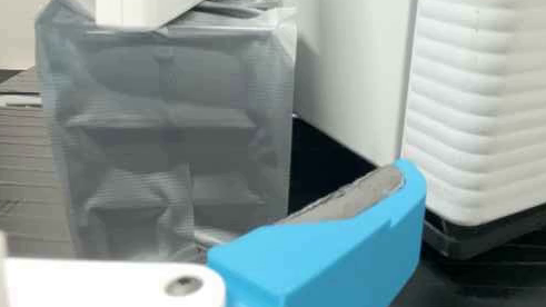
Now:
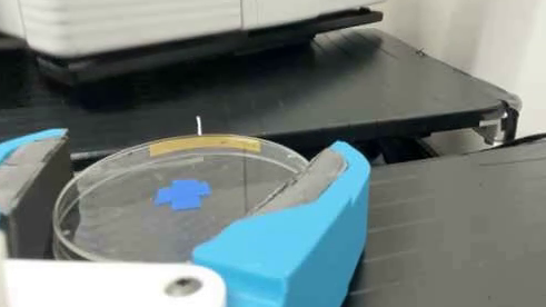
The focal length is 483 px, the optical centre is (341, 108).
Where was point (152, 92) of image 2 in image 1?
[521, 253]
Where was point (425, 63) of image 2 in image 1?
out of view
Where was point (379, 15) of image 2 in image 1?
out of view
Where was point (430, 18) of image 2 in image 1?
out of view
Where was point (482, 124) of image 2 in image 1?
out of view
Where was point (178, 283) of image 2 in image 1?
on the gripper
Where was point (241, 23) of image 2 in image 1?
out of view
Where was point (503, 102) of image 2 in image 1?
out of view
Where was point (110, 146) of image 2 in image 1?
out of view
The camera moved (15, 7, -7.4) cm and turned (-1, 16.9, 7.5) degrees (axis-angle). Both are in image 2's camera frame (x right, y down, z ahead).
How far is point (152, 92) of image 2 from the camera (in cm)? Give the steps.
In image 1: (521, 253)
Lens distortion: small
Without the rotation = (521, 253) rotated by (1, -16.9, -7.5) degrees = (386, 221)
Disparity in x = 386 - 152 = 234 px
Pixels from centre = 386 - 341 = 45 px
Depth = (focal length * move right - pixels from centre * move ahead) / disparity = (483 * 15 - 45 * (-7.4)) / 234 = (7245 - (-333)) / 234 = 7578 / 234 = 32.4 cm
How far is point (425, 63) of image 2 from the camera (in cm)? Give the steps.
In image 1: out of view, so can't triangulate
Estimated depth ~ 39.9 cm
